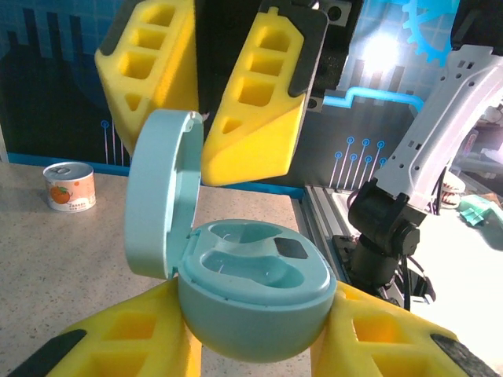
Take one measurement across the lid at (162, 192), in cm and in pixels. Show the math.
Actual size ≈ 4.4 cm
Edge pixels: (150, 276), (174, 111)
Size in pixels = √((174 - 150)² + (276 - 111)²) = 167 px
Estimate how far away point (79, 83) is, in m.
0.64
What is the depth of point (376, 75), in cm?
64.1
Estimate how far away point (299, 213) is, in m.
0.66
